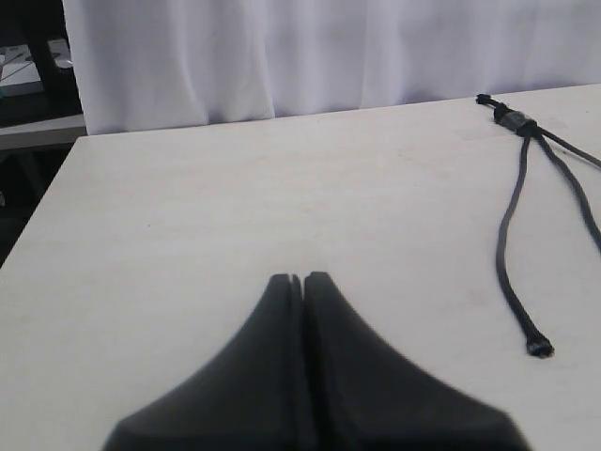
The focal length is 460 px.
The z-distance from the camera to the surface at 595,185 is 0.49 m.
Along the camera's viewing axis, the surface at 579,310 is 0.35 m out.
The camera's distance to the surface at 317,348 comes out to 0.08 m.
